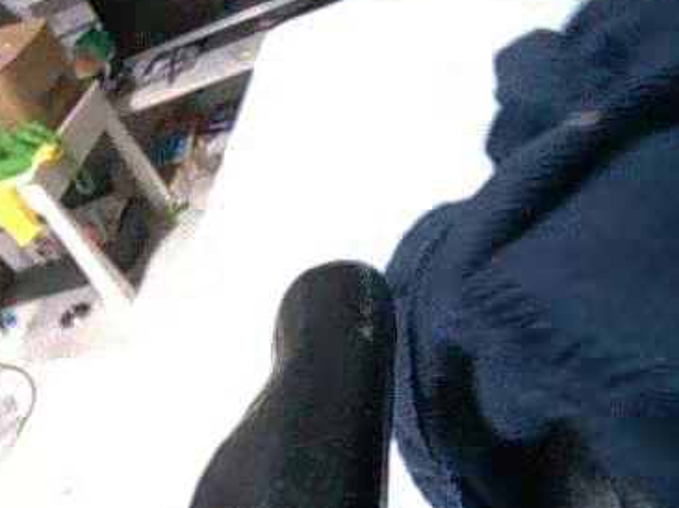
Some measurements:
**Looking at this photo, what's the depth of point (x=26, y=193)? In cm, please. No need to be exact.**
Depth: 164 centimeters.

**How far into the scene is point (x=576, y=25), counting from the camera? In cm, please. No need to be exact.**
The depth is 42 centimeters.

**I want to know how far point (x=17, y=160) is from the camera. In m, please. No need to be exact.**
Close to 1.68 meters.

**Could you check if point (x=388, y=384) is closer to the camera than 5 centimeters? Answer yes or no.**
No

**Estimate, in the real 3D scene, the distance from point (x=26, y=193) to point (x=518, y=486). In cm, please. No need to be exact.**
My estimate is 171 centimeters.

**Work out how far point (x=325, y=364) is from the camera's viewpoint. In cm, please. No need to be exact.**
Looks like 7 centimeters.

